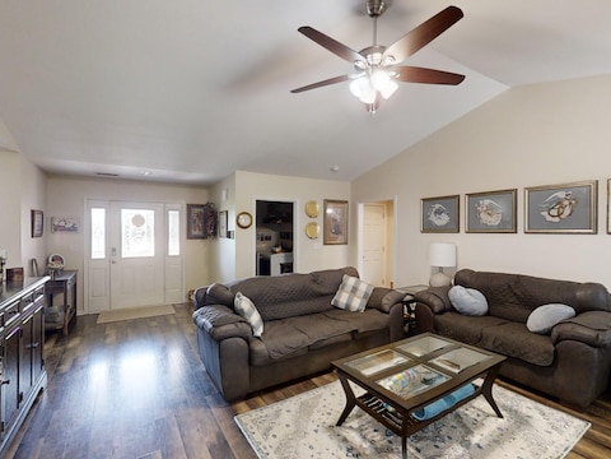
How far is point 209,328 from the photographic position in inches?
105

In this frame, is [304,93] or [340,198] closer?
[304,93]

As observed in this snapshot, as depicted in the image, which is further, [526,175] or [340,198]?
[340,198]

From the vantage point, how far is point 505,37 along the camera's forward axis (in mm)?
2519

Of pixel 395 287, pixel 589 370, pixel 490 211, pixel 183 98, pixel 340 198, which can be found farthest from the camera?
pixel 340 198

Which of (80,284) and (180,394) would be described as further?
(80,284)

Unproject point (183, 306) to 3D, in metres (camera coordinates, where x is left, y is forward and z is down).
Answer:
(2.25, 5.80, 1.42)

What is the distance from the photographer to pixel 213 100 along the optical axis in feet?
10.5

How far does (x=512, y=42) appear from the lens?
2592 mm

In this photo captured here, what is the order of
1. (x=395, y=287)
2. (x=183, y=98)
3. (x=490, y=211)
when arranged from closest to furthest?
1. (x=183, y=98)
2. (x=490, y=211)
3. (x=395, y=287)

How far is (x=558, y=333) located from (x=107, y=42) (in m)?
4.29

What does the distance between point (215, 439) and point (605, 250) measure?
390cm

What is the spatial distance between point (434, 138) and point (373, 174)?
4.38 ft

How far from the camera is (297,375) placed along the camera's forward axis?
114 inches

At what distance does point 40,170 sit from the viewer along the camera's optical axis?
4.64m

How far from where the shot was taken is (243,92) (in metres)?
3.15

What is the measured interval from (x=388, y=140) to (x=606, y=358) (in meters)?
3.50

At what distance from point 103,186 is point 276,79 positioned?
4090 millimetres

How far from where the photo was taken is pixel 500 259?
390cm

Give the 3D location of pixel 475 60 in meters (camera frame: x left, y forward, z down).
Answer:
(-1.66, 3.03, -1.65)

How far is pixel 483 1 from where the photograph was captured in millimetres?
2112

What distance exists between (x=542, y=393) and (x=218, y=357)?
2.86 metres

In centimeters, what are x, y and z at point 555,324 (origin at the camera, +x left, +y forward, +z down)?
(-223, 276, 84)
